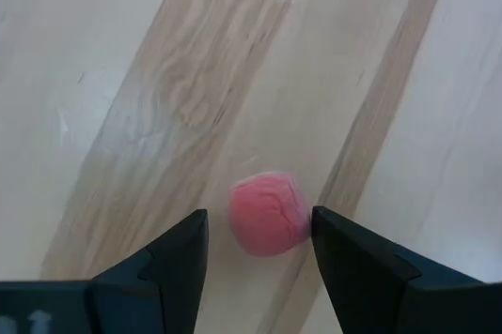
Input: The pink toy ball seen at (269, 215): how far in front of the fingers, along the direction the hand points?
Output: 0.5 cm.
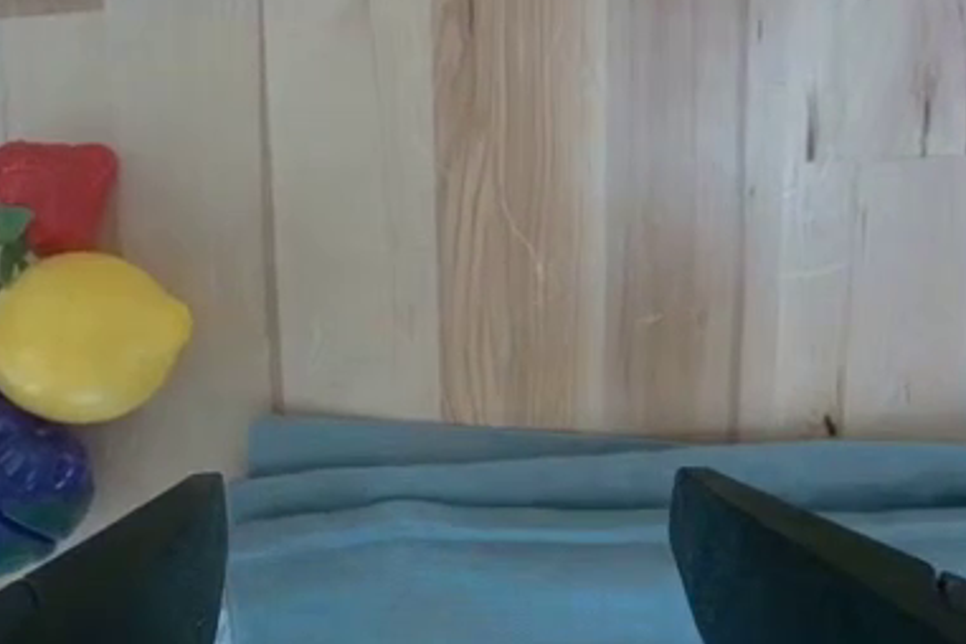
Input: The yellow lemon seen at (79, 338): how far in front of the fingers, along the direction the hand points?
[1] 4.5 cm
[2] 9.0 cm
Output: [2] 9.0 cm
